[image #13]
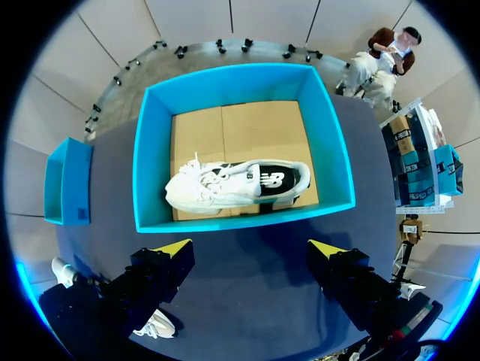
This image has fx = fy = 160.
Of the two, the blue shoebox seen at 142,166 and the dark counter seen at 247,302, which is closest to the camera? the blue shoebox
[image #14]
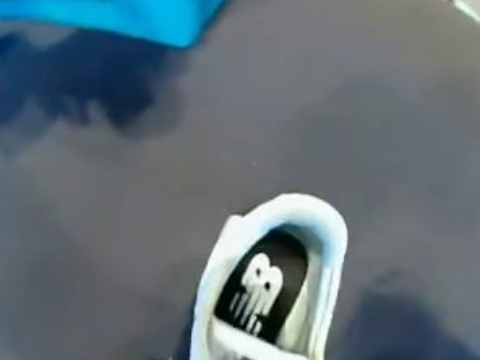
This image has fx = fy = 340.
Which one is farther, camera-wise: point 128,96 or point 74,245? point 128,96
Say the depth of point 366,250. 11.3in
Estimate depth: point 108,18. 12.6in
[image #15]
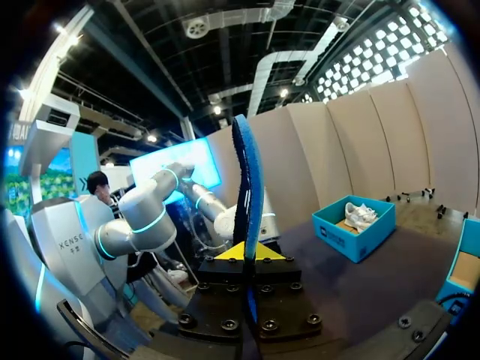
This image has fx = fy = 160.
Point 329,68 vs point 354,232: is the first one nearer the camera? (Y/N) N
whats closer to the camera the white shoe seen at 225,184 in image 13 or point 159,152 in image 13 the white shoe seen at 225,184 in image 13
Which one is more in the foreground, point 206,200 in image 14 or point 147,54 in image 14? point 206,200 in image 14
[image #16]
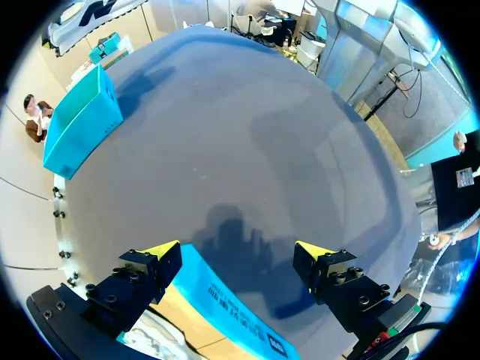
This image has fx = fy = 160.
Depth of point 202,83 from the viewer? 16.0in
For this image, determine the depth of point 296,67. 17.9in
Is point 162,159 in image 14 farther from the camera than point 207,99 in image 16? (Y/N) N
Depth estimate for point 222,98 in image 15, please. 211.1in
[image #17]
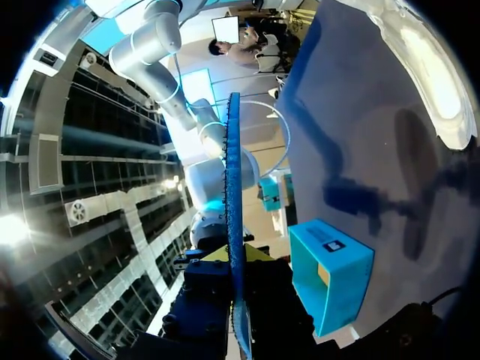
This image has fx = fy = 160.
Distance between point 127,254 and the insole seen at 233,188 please 193.3in
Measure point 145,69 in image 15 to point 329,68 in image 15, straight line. 229.4in
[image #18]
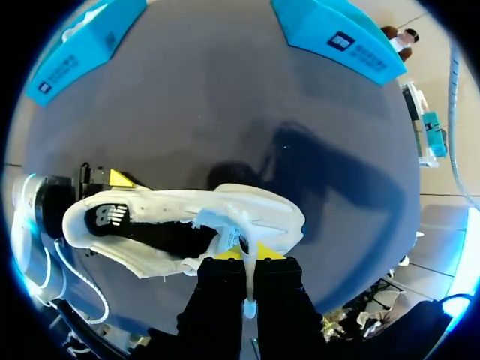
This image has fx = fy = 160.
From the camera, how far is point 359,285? 11.4in
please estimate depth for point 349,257 10.7in
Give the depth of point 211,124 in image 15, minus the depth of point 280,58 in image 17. 192.2in
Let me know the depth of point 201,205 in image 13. 11.0in
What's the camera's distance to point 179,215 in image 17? 247.6in
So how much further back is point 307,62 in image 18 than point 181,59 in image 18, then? 2.1in
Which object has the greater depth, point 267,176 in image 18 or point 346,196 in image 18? point 346,196 in image 18
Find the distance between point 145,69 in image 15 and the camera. 99.3in
